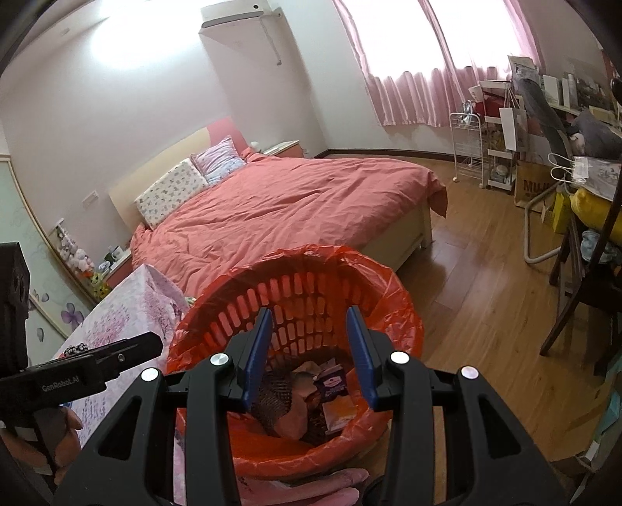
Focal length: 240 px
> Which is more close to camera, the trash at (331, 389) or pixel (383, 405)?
Pixel (383, 405)
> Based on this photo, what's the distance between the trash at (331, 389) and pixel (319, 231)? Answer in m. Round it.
About 0.53m
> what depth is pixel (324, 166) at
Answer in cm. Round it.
About 131cm
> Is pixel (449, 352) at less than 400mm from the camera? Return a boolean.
False
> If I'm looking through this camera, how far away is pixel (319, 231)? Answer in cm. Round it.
About 78cm
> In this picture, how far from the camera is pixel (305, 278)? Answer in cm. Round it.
About 33cm
